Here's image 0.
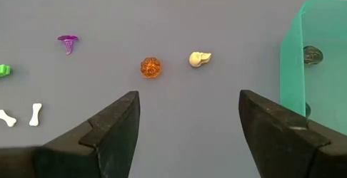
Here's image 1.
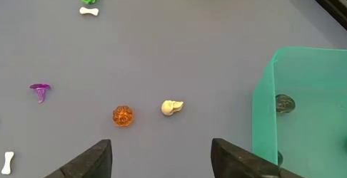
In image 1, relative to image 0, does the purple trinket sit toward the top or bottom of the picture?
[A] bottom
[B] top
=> A
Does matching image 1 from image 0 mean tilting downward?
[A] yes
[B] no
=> B
